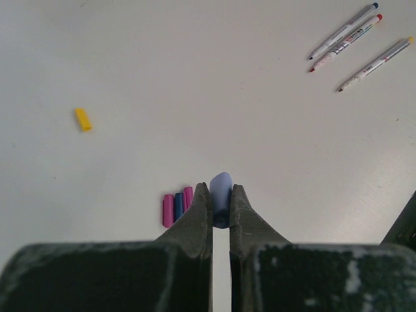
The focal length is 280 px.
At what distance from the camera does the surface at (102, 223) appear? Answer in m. 0.356 m
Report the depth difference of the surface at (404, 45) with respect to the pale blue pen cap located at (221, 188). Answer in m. 0.238 m
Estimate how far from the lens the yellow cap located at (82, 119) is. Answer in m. 0.375 m
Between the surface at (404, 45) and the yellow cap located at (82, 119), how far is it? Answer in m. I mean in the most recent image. 0.450 m
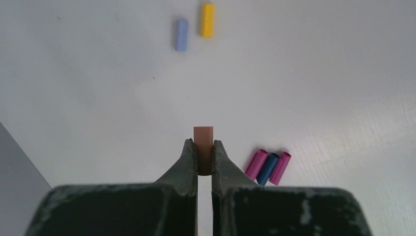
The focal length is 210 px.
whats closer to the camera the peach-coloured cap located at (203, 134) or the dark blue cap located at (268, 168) the peach-coloured cap
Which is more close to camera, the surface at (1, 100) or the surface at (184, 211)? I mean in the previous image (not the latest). the surface at (184, 211)
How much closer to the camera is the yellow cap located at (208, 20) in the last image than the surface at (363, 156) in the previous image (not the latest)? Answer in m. 0.145 m
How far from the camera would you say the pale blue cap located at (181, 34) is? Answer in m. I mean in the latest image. 0.216 m
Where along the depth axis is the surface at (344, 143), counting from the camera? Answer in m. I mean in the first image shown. 0.355 m
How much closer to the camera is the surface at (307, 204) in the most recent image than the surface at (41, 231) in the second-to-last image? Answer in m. 0.326 m
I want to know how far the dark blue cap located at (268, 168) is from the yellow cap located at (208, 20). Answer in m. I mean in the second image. 0.173 m
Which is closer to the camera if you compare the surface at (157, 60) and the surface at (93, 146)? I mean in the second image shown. the surface at (157, 60)
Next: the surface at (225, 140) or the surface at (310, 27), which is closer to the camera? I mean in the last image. the surface at (310, 27)
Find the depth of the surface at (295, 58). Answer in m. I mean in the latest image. 0.211 m
